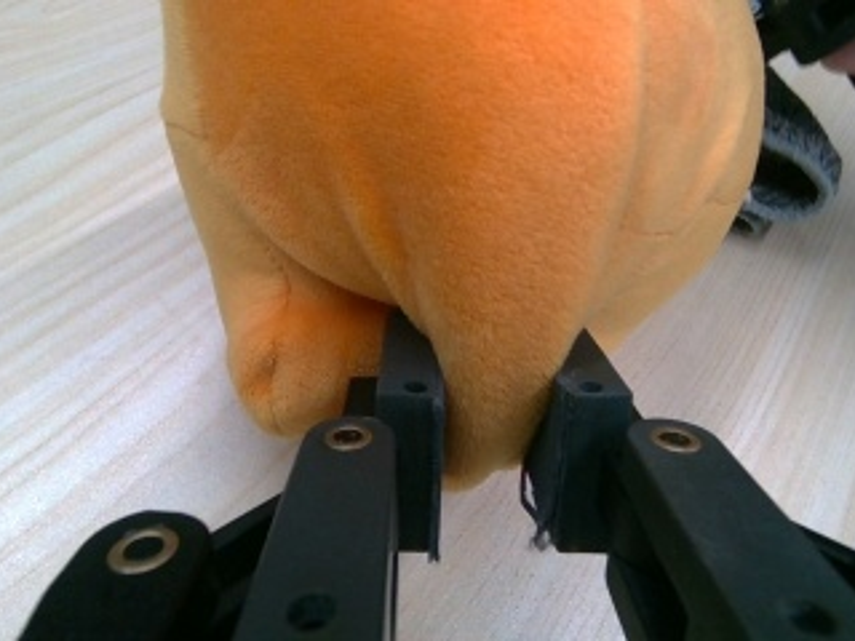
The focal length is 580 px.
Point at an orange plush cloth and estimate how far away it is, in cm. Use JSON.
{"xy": [468, 161], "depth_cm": 7.1}
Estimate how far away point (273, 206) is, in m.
0.085
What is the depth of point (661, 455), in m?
0.068
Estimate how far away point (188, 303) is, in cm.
16.1
